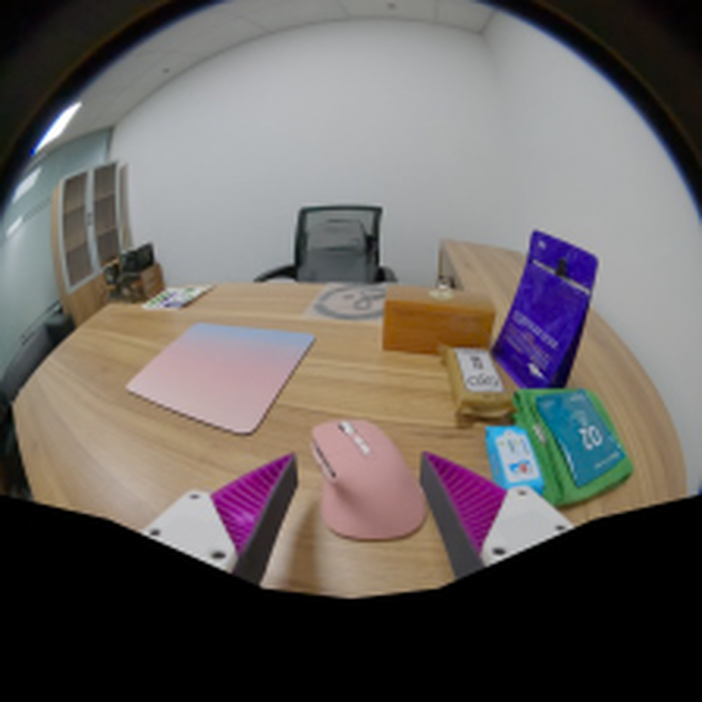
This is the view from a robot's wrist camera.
distance from the black office chair at 336,242 to the cardboard box at 440,318 is roughly 0.919 meters
Looking through the camera, the pink computer mouse is about 0.179 meters away.
For the upright purple box at 553,305 versus the pink mouse mat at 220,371, closer to the camera is the upright purple box.
Of the two, the small box at 481,380 and the black office chair, the one nearest the camera is the small box.
Side to side, the width of the cardboard box at 440,318 is about 0.086 meters.
From the lens, the wooden table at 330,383 is about 0.330 meters away.
